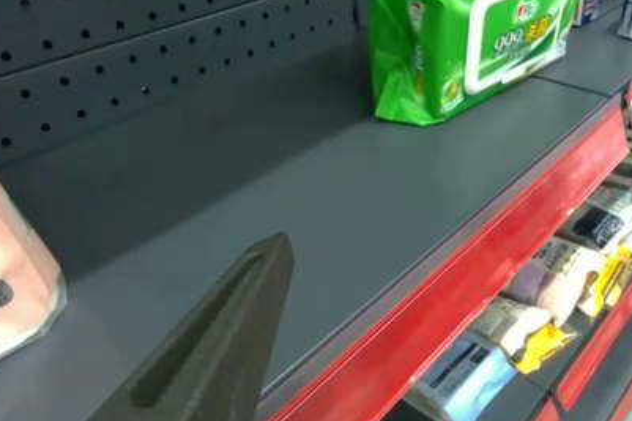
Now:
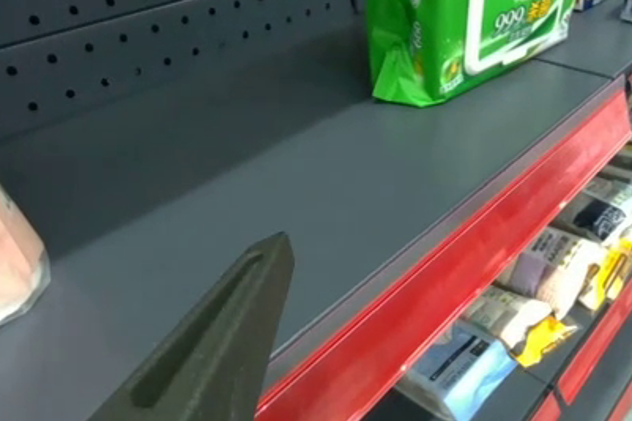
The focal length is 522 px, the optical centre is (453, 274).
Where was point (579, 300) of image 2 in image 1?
[578, 307]
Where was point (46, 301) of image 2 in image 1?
[64, 323]
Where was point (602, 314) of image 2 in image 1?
[601, 321]
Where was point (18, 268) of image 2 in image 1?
[37, 292]
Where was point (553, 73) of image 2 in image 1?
[552, 90]
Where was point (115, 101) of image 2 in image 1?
[124, 120]
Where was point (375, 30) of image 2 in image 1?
[378, 52]
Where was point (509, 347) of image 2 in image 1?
[509, 354]
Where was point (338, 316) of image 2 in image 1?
[343, 337]
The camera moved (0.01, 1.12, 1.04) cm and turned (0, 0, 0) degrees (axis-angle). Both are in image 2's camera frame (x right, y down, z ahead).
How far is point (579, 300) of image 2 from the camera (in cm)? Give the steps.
Match in image 1: (578, 307)
Lens distortion: small
Corrected for the turn = (578, 307) rotated by (0, 0, 0) degrees = (578, 307)
Disparity in y = 307 − 300 = 7 px, too small to triangulate
Estimated depth ≈ 78.7 cm
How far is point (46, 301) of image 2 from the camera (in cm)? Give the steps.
Match in image 1: (64, 323)
Lens distortion: small
Corrected for the turn = (64, 323) rotated by (0, 0, 0) degrees = (64, 323)
Disparity in y = 323 − 301 = 22 px
Pixels from centre = 323 − 274 = 49 px
Depth = (focal length × move down − pixels from centre × move ahead) / disparity = (522 × 1.12 − 49 × 1.04) / 22 = (584.64 − 50.96) / 22 = 533.68 / 22 = 24.3 cm
